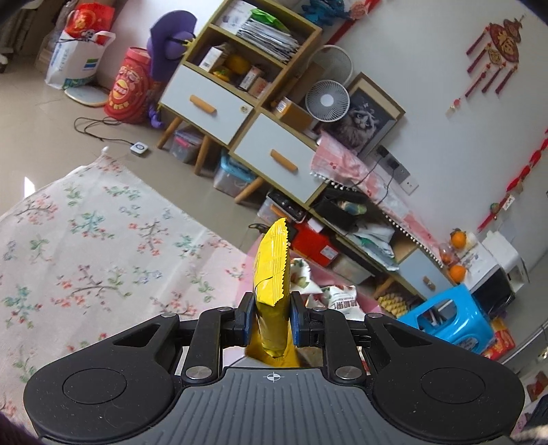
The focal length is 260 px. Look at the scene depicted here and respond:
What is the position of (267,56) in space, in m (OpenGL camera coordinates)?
(-0.027, 0.658, -0.770)

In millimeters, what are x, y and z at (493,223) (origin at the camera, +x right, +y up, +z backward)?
(1388, 80, -1179)

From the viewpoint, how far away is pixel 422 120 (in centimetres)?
103.8

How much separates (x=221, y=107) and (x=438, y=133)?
106.5 centimetres

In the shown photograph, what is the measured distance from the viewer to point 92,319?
0.17m

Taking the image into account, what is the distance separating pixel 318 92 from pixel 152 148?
0.76 m

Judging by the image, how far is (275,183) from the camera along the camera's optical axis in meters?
1.03

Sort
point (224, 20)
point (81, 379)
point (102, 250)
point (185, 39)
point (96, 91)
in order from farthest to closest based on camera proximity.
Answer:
point (96, 91), point (185, 39), point (224, 20), point (102, 250), point (81, 379)

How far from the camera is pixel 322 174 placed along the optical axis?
3.190 ft

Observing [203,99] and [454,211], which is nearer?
[203,99]

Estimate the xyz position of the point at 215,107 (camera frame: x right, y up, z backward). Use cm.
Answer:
(-23.1, 49.8, -88.6)

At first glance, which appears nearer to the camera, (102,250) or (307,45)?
(102,250)

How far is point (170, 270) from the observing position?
0.27 meters

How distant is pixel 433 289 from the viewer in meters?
1.18

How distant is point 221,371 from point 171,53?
117.7cm

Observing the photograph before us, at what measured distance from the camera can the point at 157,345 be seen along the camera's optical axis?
70mm

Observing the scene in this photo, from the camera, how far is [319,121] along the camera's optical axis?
41.63 inches

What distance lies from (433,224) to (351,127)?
2.417 ft

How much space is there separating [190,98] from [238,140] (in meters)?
0.27

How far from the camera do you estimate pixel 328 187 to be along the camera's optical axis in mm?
1005

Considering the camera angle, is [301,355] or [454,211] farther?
[454,211]

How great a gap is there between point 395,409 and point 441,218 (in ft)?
5.05

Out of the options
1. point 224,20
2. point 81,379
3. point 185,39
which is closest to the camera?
point 81,379
